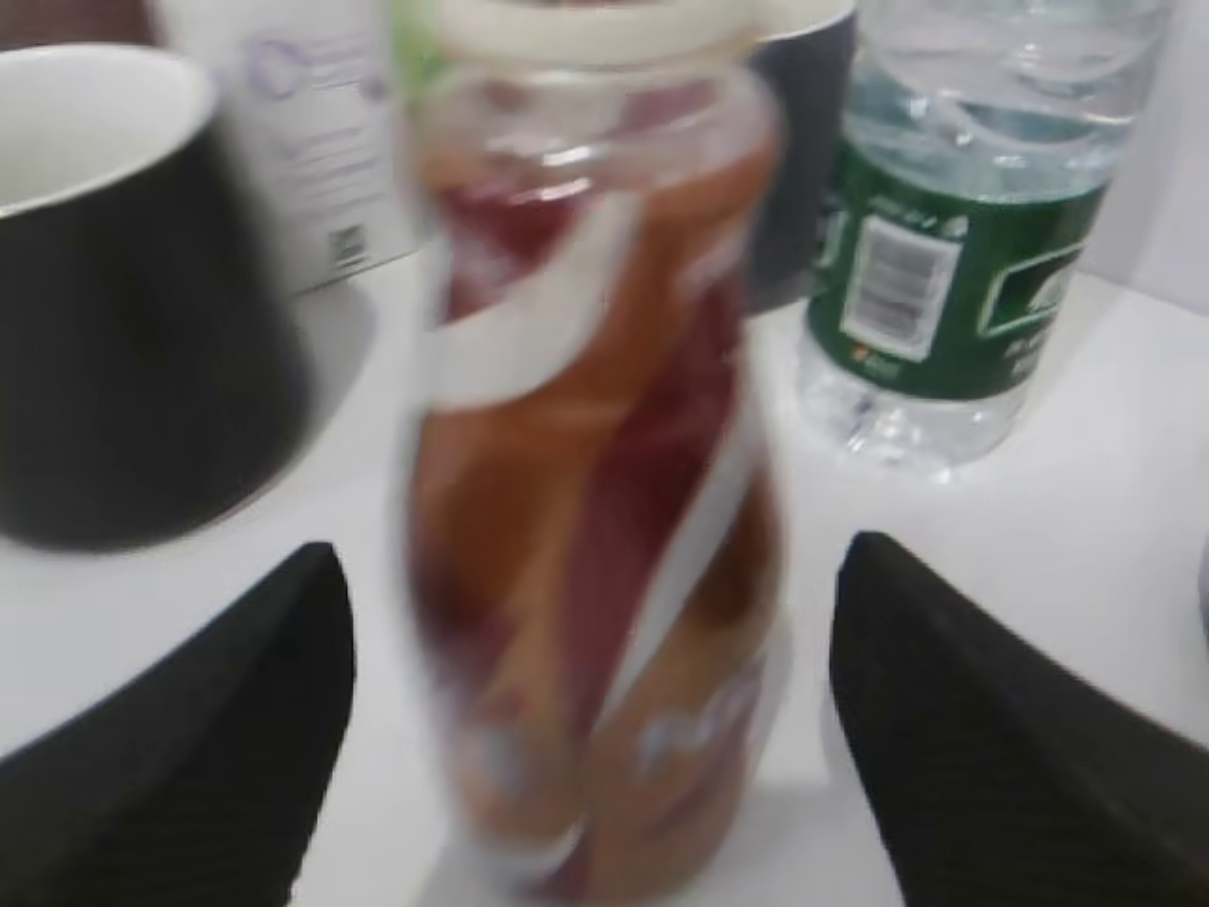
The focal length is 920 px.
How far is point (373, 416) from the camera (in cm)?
24.9
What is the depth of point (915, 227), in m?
0.193
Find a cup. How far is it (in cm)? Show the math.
Pixel: (153, 369)
Edge pixels: (153, 50), (153, 541)
Size in the image = 541 − 50 = 491 px
Actual size ≈ 11.3 cm
Depth = focal length × actual size ÷ size in the image = 920 × 11.3 ÷ 491 = 21.2 cm
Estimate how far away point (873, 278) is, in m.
0.206
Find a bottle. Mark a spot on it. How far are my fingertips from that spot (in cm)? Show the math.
Where the fingertips would meet: at (599, 613), depth ≈ 12.1 cm
Bottle: at (992, 112), depth ≈ 17.7 cm
Ahead = object depth − fingertip depth = 17.7 − 12.1 = 5.6 cm
Right of the fingertips ≈ 7.4 cm
Down from the fingertips ≈ -8.4 cm
Distance = √(ahead² + right² + down²) = √(5.6² + 7.4² + (-8.4)²) = 12.5 cm
